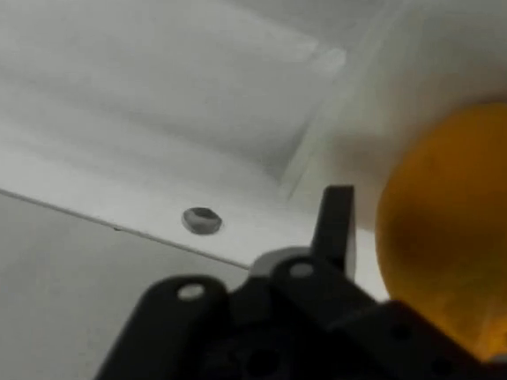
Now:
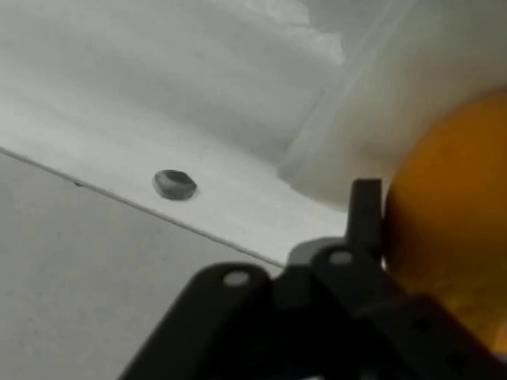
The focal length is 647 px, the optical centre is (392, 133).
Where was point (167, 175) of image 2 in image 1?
[194, 212]
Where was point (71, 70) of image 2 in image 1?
[98, 126]
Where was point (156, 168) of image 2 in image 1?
[183, 207]
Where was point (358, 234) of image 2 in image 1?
on the gripper
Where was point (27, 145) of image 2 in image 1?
[67, 196]
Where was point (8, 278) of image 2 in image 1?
[59, 318]
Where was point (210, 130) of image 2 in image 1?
[226, 168]
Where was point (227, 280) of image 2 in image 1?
on the gripper
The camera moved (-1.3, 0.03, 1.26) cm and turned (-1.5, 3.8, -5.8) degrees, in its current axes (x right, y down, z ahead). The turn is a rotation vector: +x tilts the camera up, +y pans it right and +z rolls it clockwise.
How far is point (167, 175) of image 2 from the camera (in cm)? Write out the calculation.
Same point in image 1: (194, 212)
Lens distortion: small
Corrected for the turn = (194, 212) rotated by (1.5, -3.8, 5.8) degrees = (140, 174)
Shift in x = 140 − 167 = -27 px
Pixels from centre = 140 − 392 = -252 px
Depth = (focal length × move right − pixels from centre × move ahead) / shift = (647 × (-1.3) − (-252) × 1.26) / (-27) = (-841.1 − (-317.52)) / (-27) = -523.58 / (-27) = 19.4 cm
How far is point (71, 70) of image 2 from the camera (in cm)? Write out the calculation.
Same point in image 1: (98, 126)
Lens distortion: small
Corrected for the turn = (98, 126) rotated by (1.5, -3.8, 5.8) degrees = (47, 76)
Shift in x = 47 − 71 = -24 px
Pixels from centre = 47 − 392 = -345 px
Depth = (focal length × move right − pixels from centre × move ahead) / shift = (647 × (-1.3) − (-345) × 1.26) / (-24) = (-841.1 − (-434.7)) / (-24) = -406.4 / (-24) = 16.9 cm
